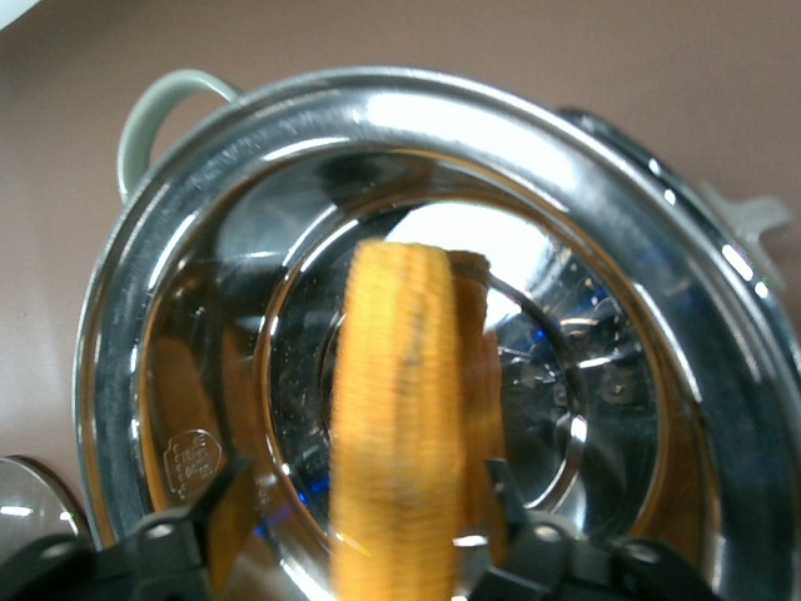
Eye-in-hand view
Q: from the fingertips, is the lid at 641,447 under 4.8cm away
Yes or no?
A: no
